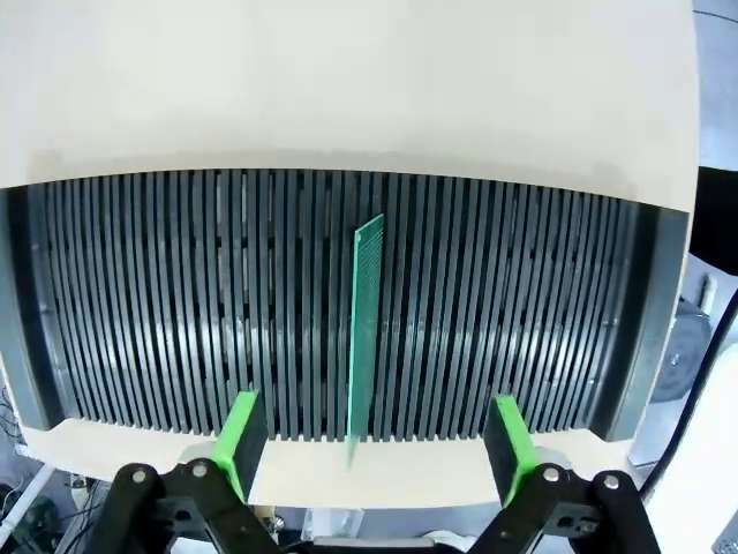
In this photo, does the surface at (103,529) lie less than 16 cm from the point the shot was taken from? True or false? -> True.
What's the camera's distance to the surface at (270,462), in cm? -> 29.9 cm.
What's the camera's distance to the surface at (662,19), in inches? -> 8.6 in.
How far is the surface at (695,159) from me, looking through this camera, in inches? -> 10.0 in.
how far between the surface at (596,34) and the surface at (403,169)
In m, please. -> 0.182 m.
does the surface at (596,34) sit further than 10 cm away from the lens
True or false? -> True.
